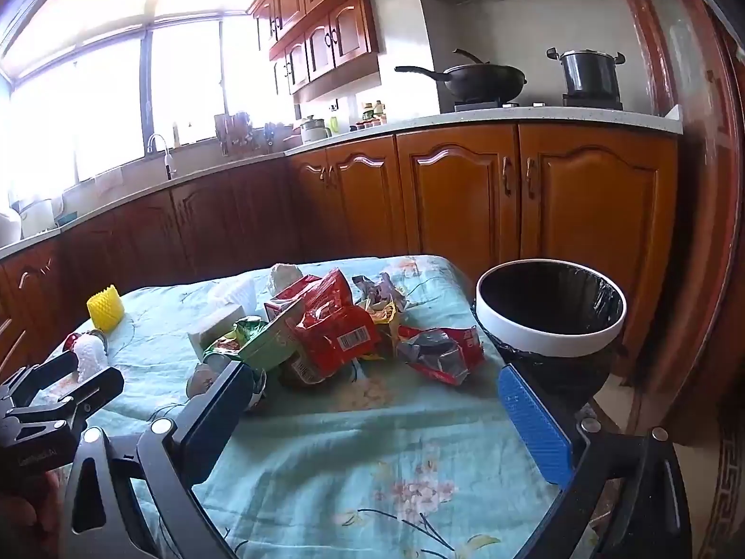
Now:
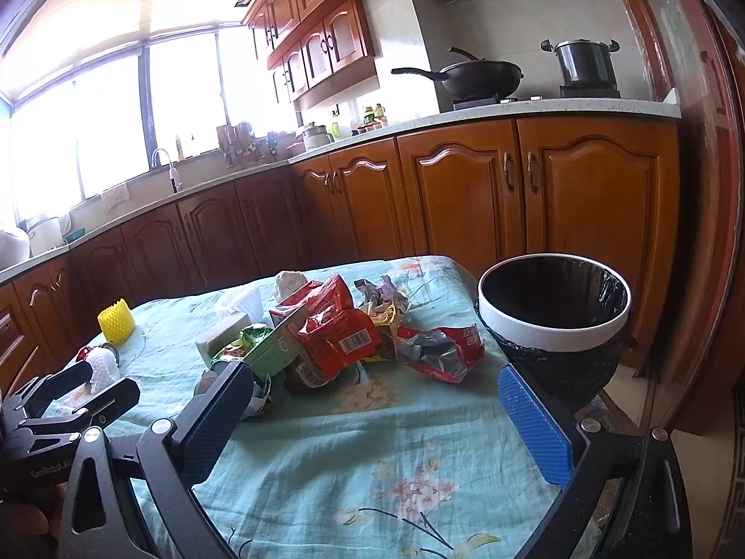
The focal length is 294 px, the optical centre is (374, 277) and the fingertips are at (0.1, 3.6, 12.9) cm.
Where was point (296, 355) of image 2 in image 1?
[293, 350]
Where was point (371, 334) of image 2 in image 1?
[369, 332]
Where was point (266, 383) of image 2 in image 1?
[262, 378]
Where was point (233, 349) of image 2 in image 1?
[227, 341]
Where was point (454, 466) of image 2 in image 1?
[453, 468]
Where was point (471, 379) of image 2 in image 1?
[469, 382]
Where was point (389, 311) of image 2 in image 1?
[388, 309]
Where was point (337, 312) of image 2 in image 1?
[336, 308]
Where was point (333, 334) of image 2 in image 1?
[332, 330]
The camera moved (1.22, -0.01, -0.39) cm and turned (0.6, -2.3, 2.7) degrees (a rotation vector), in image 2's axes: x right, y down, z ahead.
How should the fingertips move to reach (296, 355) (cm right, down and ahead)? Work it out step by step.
Match in image 1: (293, 350)
Lens distortion: small
With the camera's turn undone = (293, 350) rotated by (-0.6, 2.3, -2.7) degrees = (309, 356)
Parallax in x = 309 - 296 = 13 px
Pixels from centre = 309 - 374 = -65 px
Depth = (focal length * move right - pixels from centre * move ahead) / parallax = (294 * 1.22 - (-65) * (-0.39)) / 13 = (358.68 - 25.35) / 13 = 333.33 / 13 = 25.6 cm
Right of the camera ≈ -7.2 cm
Down from the camera ≈ 7.1 cm
From the fingertips = (right, down, depth) - fingertips = (-7.2, 7.1, 25.6) - (0.1, 3.6, 12.9) = (-7.3, 3.5, 12.7) cm
Would closing now pinch that exact spot? no
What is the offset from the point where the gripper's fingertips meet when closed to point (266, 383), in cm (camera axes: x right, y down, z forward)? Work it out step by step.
Match in image 1: (262, 378)
Lens distortion: large, but it mostly cancels out here
With the camera's turn undone = (262, 378) rotated by (-0.6, 2.3, -2.7) degrees = (280, 385)
Parallax in x = 280 - 266 = 14 px
Pixels from centre = 280 - 374 = -94 px
Depth = (focal length * move right - pixels from centre * move ahead) / parallax = (294 * 1.22 - (-94) * (-0.39)) / 14 = (358.68 - 36.66) / 14 = 322.02 / 14 = 23.0 cm
Right of the camera ≈ -9.3 cm
Down from the camera ≈ 9.1 cm
From the fingertips = (right, down, depth) - fingertips = (-9.3, 9.1, 23.0) - (0.1, 3.6, 12.9) = (-9.4, 5.5, 10.1) cm
Would closing now pinch that exact spot? no
